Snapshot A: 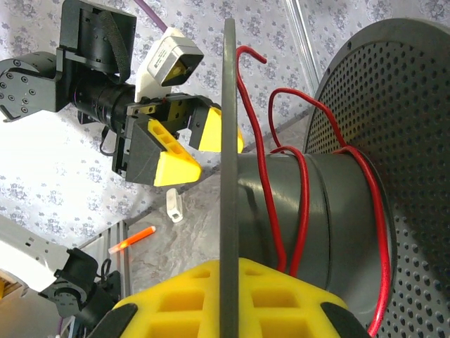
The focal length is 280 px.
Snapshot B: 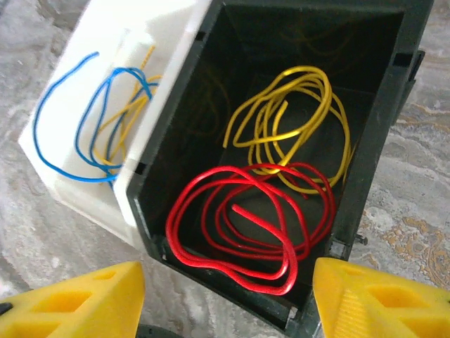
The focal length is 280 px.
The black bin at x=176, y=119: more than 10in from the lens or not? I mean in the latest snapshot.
no
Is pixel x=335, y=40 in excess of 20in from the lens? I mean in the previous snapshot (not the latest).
yes
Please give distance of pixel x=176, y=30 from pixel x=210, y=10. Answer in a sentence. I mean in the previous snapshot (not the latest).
I get 20.2in.
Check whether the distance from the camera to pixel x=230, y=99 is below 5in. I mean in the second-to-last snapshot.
yes
